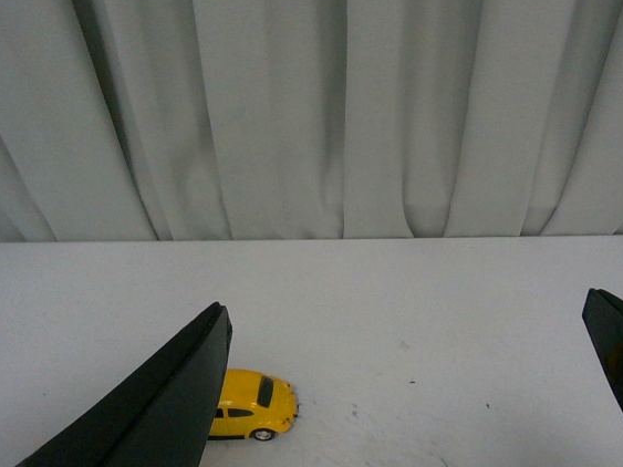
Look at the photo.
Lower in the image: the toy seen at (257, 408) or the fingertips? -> The toy seen at (257, 408)
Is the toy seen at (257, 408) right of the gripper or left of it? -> Left
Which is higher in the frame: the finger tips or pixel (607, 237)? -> Pixel (607, 237)
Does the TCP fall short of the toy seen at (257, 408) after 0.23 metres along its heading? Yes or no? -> No
